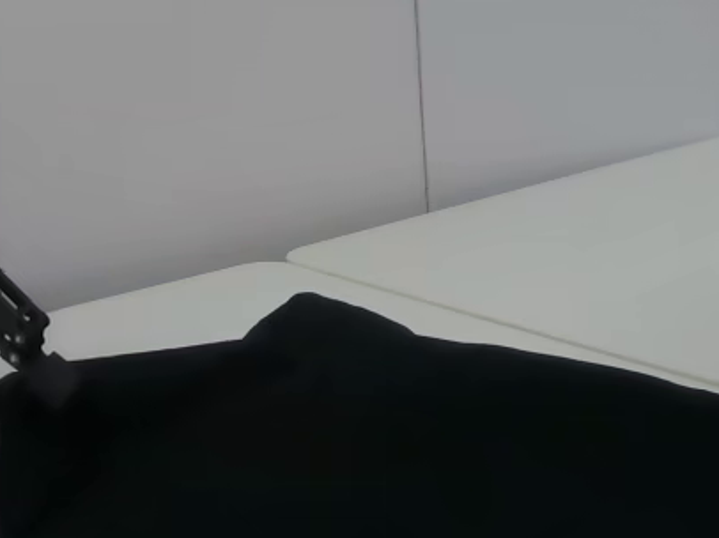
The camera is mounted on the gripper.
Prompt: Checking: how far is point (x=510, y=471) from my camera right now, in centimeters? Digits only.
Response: 45.3

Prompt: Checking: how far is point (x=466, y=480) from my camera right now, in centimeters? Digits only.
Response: 44.7

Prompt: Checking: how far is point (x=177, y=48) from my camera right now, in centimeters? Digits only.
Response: 83.8

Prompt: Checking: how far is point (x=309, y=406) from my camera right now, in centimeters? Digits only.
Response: 52.5

